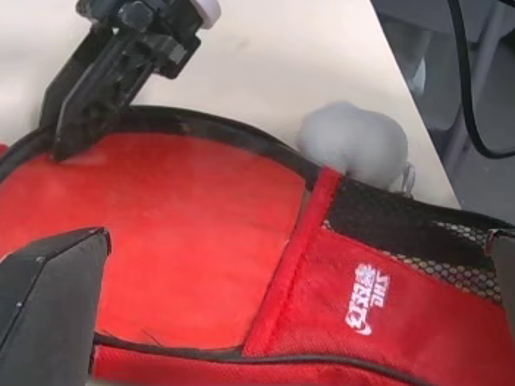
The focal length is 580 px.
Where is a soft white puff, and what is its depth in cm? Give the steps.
Location: (349, 140)
Edge pixels: (302, 124), (407, 160)
Span in pixels = √((407 − 302)² + (160 − 124)²) = 111 px
Actual span ≈ 6.9 cm
Depth = focal length × actual span / span in pixels = 580 × 6.9 / 111 = 36.1 cm
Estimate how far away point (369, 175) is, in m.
0.344
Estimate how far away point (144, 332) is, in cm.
24.1
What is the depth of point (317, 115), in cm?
37.5
